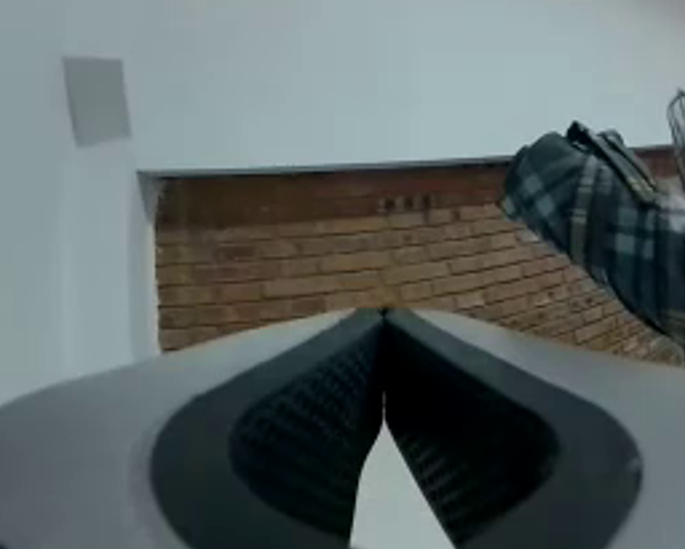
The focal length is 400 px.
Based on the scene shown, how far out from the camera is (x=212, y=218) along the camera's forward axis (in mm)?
1203

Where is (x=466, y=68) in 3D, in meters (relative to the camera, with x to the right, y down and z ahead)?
(0.447, -0.708, 1.251)

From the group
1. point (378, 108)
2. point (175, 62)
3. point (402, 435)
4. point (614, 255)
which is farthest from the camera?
point (378, 108)

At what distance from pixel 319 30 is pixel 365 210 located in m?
0.612

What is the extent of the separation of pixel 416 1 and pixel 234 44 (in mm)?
703

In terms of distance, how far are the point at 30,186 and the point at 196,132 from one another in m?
0.460

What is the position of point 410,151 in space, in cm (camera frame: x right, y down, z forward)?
(21.0, -37.0, 119.1)

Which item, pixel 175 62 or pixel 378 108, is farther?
pixel 378 108

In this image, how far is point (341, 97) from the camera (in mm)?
1137

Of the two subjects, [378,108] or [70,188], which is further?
[378,108]

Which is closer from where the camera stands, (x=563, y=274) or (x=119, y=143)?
(x=119, y=143)

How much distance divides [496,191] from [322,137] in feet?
2.346

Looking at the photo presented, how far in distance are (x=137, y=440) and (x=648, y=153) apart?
2291 millimetres

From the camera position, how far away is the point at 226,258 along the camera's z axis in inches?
47.72

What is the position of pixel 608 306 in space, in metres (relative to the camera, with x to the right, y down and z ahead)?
(1.068, 0.199, 1.528)

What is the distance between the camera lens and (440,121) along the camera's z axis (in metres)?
1.217

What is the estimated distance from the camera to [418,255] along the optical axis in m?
1.350

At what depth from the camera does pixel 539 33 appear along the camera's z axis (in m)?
1.351

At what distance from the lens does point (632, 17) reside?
1.551 meters

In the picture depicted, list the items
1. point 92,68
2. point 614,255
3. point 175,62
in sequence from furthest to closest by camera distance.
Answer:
point 175,62, point 92,68, point 614,255

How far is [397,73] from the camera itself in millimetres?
1183

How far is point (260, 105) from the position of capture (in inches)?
42.56

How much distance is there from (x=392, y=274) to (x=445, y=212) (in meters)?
0.290
